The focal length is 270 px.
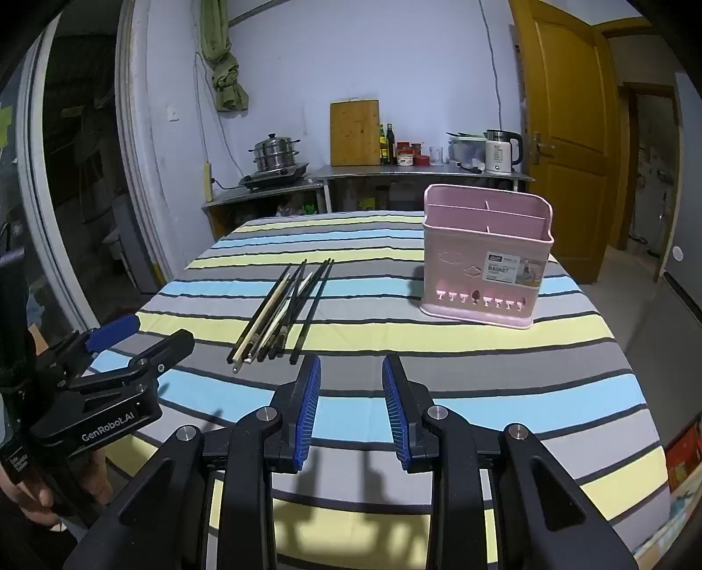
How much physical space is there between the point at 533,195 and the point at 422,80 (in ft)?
5.15

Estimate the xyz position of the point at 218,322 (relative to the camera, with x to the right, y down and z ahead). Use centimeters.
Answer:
(-18.3, 4.0, 34.9)

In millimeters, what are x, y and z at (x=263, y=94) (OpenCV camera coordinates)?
(-577, -1348, 1396)

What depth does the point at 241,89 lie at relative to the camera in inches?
52.73

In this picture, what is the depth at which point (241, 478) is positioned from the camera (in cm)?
5.2

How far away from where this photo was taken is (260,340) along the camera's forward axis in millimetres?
305

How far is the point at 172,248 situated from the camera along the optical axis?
122.5 cm

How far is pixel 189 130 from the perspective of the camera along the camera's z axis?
1.13 meters

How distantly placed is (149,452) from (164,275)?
1.45 m

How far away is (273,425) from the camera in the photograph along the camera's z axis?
2.84 inches

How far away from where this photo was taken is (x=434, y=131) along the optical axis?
1419 mm

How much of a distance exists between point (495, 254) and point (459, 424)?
227 millimetres

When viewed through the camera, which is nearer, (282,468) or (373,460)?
(282,468)

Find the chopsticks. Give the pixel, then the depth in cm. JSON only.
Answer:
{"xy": [286, 307], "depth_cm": 36.0}

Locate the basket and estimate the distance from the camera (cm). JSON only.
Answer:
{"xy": [482, 272], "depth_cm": 26.5}

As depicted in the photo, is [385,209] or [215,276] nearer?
[215,276]

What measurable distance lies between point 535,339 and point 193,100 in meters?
1.83

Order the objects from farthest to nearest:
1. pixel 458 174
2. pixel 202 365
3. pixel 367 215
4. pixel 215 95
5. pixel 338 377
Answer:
pixel 215 95 > pixel 458 174 > pixel 367 215 > pixel 202 365 > pixel 338 377

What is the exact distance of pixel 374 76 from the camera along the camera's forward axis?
127.6 cm
